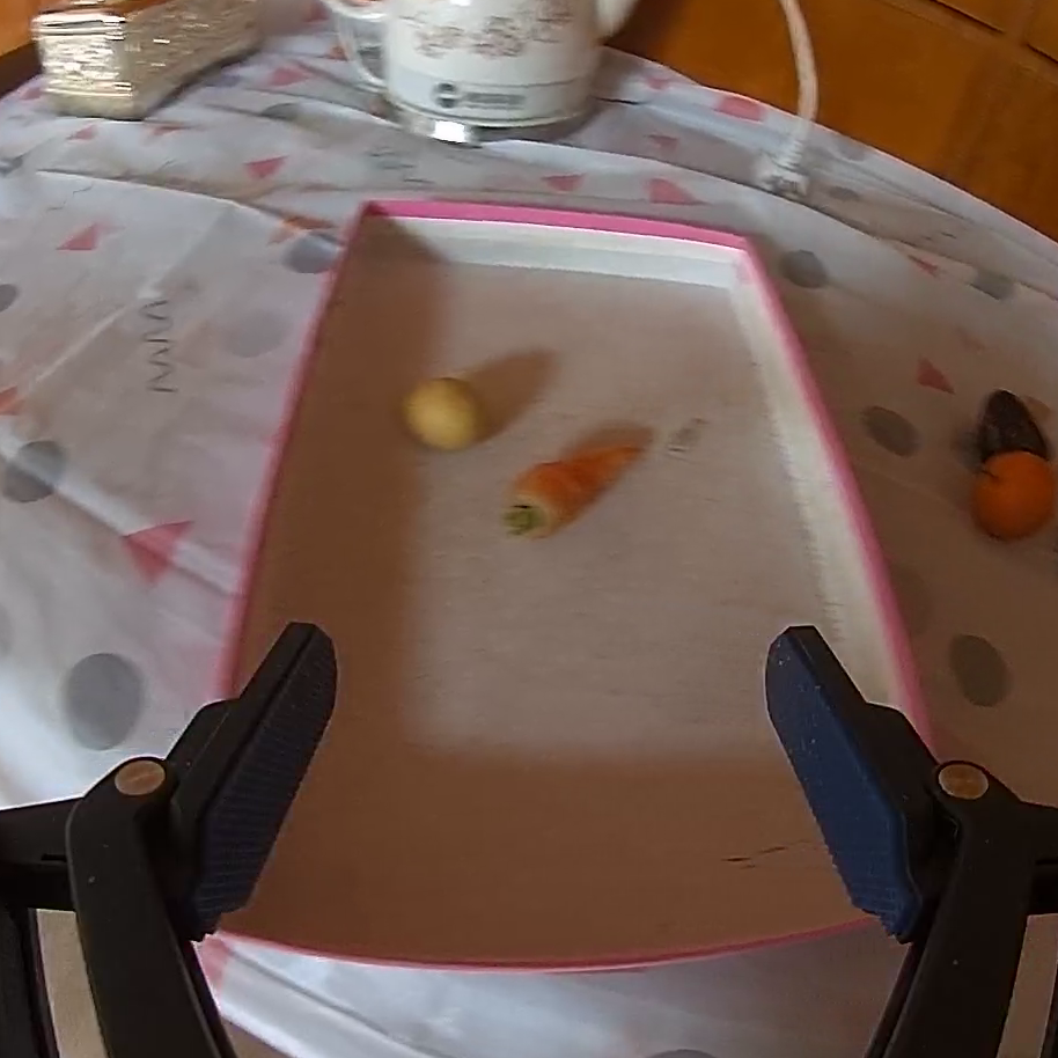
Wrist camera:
**If we moved the large orange at x=1014, y=490 instead of the camera, which way sideways would it need to go to be horizontally centred in the photo? Answer in JSON.**
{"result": "left"}

**Relative to the pink-rimmed shallow tray at x=551, y=771, is the white ceramic kettle farther from or closer to the camera? Answer in JSON.**
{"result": "farther"}

**In this image, would the pink-rimmed shallow tray at x=551, y=771 be right or left of the large orange at x=1014, y=490? Answer in JSON.**
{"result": "left"}

**The large orange at x=1014, y=490 stays put; to reach it, must the white ceramic kettle move farther from the camera or closer to it? Answer in JSON.**
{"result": "closer"}

**The large orange at x=1014, y=490 remains still. In the picture, must the white ceramic kettle travel down or up to get to it? Answer in JSON.**
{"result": "down"}

**When the small yellowish round fruit at x=441, y=411 is moved to the large orange at x=1014, y=490, does it go right or left in the photo? Answer in JSON.**
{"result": "right"}

**From the camera's view, to reach the large orange at x=1014, y=490, which way must the white ceramic kettle travel horizontally? Answer in JSON.**
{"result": "right"}

**would the white ceramic kettle travel farther from the camera or closer to it on its way to the small yellowish round fruit at x=441, y=411? Answer in JSON.**
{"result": "closer"}

